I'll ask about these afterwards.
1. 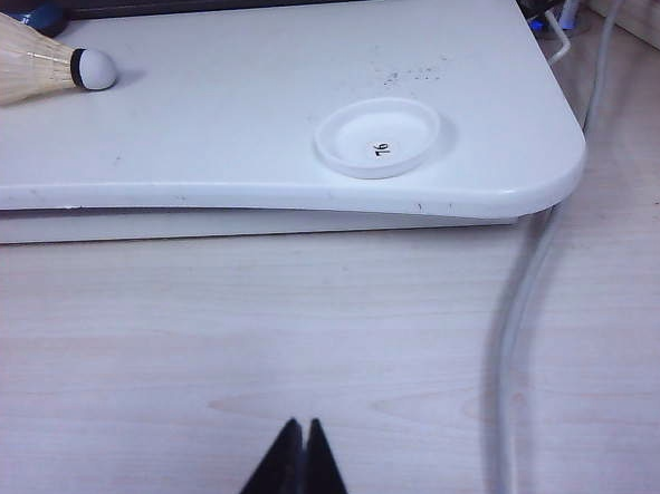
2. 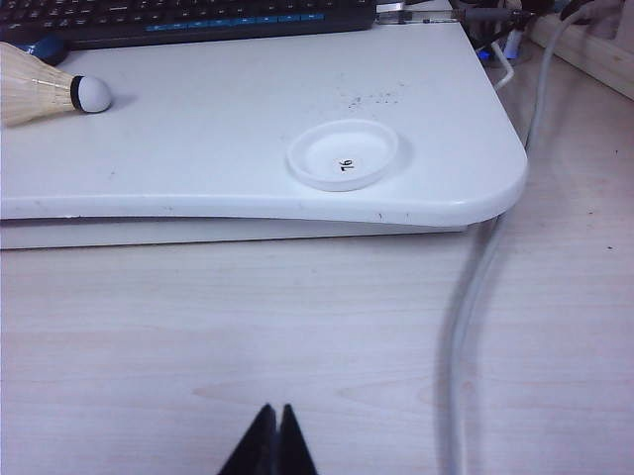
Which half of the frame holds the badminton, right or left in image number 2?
Left
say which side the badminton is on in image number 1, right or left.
Left
